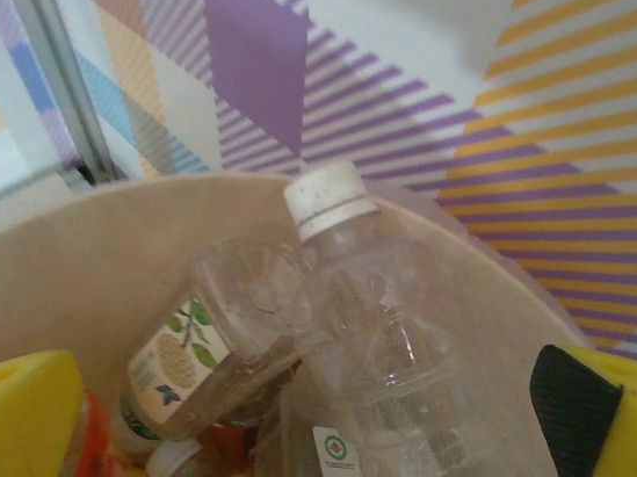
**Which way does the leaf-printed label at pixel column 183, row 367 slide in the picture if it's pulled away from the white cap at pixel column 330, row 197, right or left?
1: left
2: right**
1

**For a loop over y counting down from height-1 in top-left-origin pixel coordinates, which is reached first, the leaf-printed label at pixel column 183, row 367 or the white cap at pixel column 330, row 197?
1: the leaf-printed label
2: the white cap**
1

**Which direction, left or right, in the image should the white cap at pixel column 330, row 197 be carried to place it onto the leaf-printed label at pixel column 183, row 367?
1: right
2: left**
2

